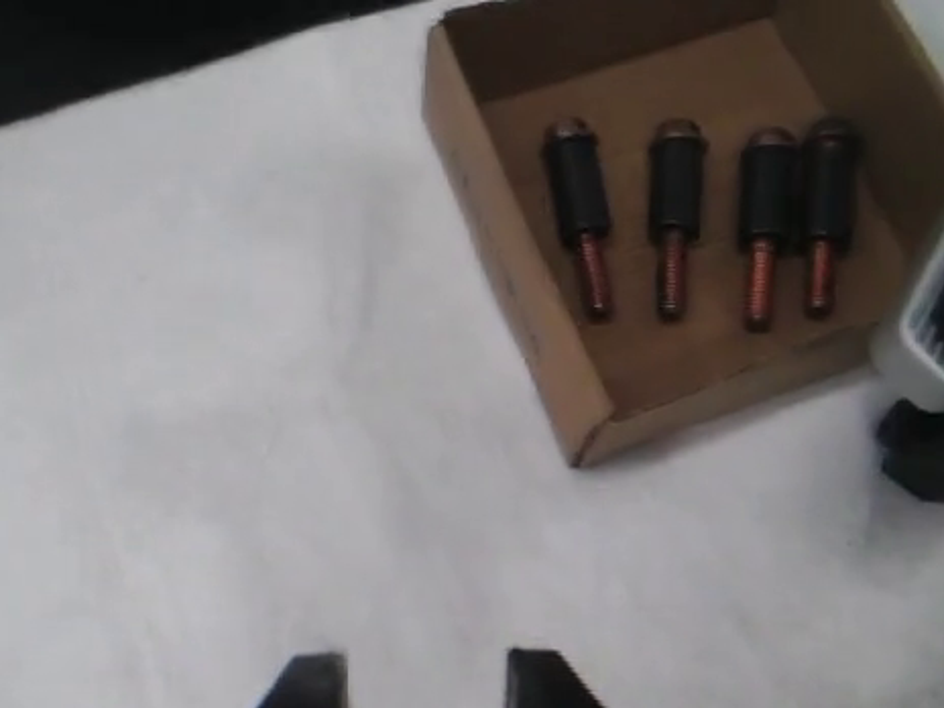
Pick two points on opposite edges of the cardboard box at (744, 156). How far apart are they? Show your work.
True size ≈ 16.3 cm
Edge pixels: (480, 254), (942, 84)
Size in pixels = √((942 - 480)² + (254 - 84)²) = 492 px
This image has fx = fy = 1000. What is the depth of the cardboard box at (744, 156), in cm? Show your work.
Distance from the camera = focal length × true size / size in pixels = 1000 × 16.3 / 492 = 33.1 cm
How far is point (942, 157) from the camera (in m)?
0.341
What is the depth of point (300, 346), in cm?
32.5
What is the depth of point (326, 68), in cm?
34.3
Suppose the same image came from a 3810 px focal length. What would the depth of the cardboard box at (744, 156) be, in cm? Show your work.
Distance from the camera = focal length × true size / size in pixels = 3810 × 16.3 / 492 = 126.2 cm
